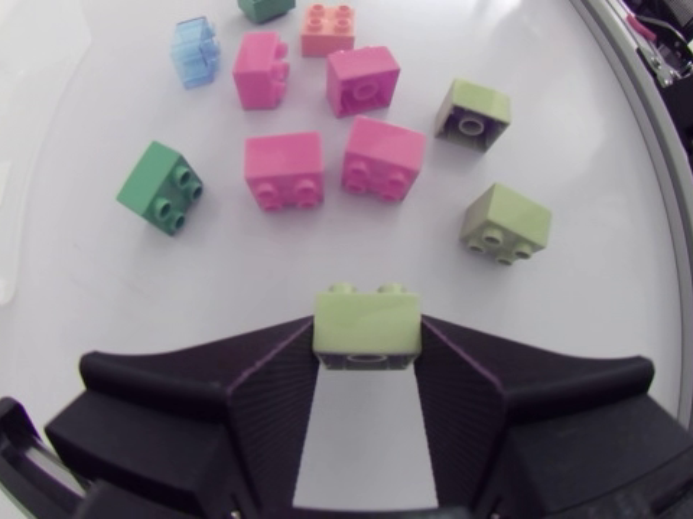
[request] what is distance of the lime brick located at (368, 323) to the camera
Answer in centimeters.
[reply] Estimated at 9.8 centimeters.
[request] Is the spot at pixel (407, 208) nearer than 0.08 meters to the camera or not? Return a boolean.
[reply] False
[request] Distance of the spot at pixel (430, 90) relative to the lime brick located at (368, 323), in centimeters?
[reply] Estimated: 14.8 centimeters.
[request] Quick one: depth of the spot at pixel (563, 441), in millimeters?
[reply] 30 millimeters.
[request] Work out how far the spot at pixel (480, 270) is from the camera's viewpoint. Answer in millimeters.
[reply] Approximately 149 millimeters.
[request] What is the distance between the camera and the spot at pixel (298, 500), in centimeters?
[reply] That's 12.0 centimeters.
